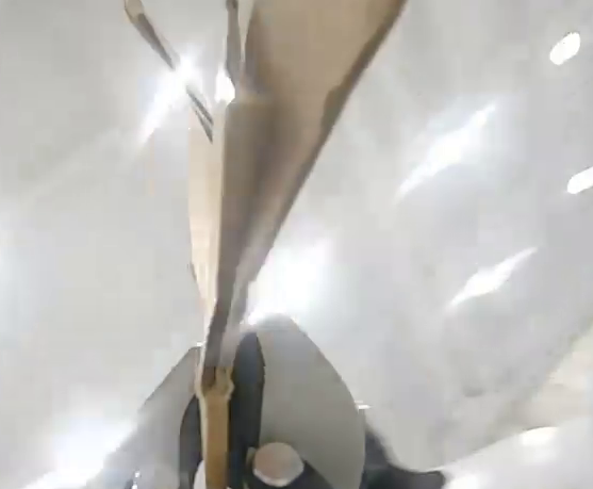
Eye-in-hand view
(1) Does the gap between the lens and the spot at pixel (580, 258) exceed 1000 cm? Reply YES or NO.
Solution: NO
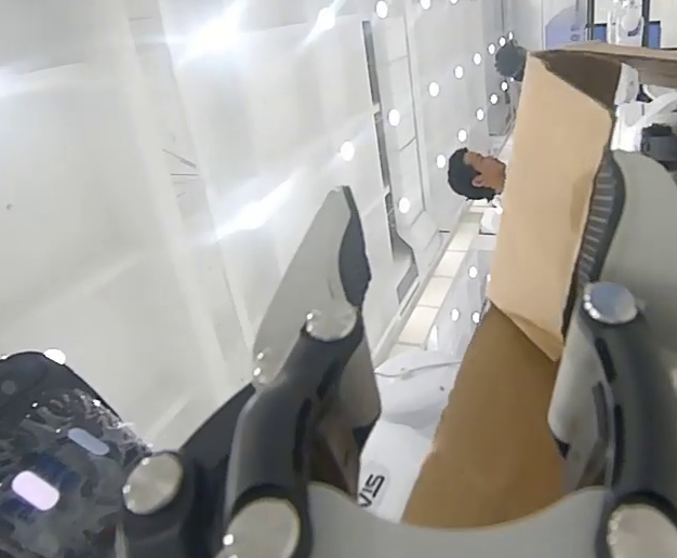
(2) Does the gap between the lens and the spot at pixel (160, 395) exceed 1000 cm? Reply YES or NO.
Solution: NO
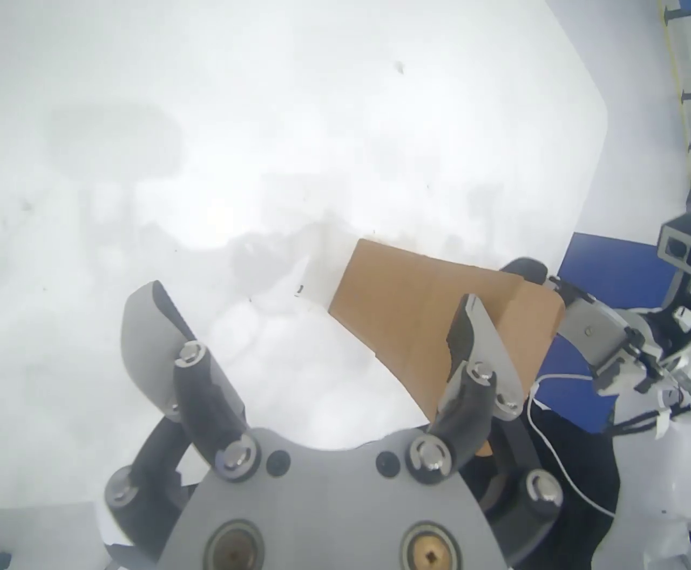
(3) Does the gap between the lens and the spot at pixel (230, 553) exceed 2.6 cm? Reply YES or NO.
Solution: YES
